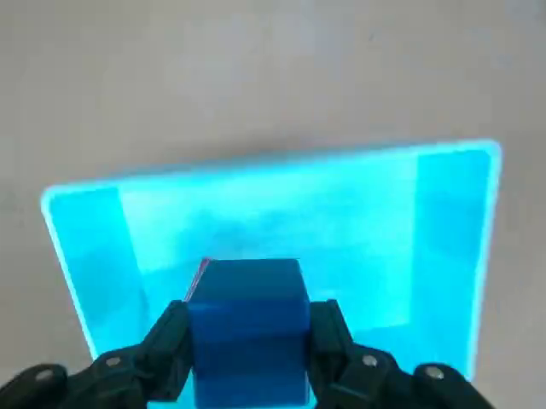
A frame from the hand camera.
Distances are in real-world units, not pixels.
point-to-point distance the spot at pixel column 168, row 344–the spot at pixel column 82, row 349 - 13.8 in
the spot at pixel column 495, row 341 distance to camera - 16.4 in
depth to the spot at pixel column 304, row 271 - 14.3 in
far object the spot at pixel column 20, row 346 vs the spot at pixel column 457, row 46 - the spot at pixel column 20, row 346
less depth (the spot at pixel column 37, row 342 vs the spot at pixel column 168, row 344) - the spot at pixel column 168, row 344
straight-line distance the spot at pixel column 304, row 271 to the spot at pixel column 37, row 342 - 12.3 in
